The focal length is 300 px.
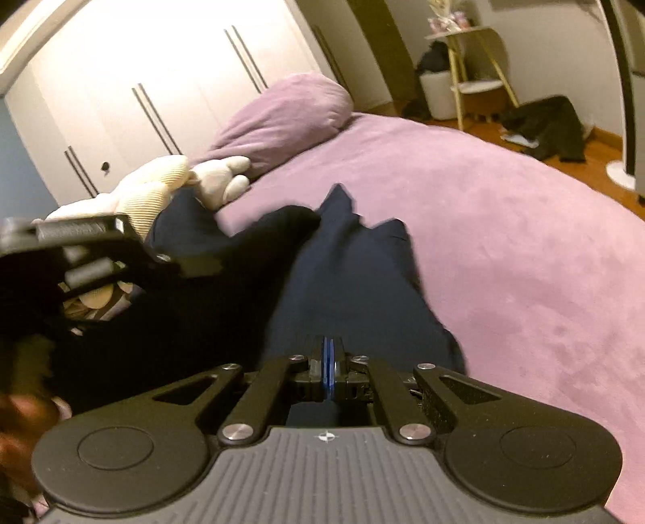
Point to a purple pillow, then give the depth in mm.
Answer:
(282,117), 799 mm

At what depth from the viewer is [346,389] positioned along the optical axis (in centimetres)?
9.2

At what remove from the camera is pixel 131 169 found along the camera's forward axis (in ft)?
6.242

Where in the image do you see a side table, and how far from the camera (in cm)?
(481, 86), 151.4 cm

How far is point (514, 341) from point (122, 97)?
259.1cm

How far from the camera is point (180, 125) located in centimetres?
184.1

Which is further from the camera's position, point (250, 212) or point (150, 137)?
point (150, 137)

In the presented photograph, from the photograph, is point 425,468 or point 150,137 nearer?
point 425,468

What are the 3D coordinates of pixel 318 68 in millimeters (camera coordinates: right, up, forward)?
(-70, 1505, 1831)

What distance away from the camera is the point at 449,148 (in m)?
0.450

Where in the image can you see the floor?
(602,156)

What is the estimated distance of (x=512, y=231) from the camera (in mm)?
247

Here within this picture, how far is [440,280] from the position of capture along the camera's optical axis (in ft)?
0.821

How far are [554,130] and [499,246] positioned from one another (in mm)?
1531

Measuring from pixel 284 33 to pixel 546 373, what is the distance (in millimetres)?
2371

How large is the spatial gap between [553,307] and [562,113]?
1.678 meters

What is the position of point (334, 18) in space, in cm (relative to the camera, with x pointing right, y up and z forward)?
(8.2, 321.8, 276.3)

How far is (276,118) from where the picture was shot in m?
0.803

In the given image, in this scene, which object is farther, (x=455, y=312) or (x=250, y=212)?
(x=250, y=212)

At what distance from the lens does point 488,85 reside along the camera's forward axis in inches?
58.83
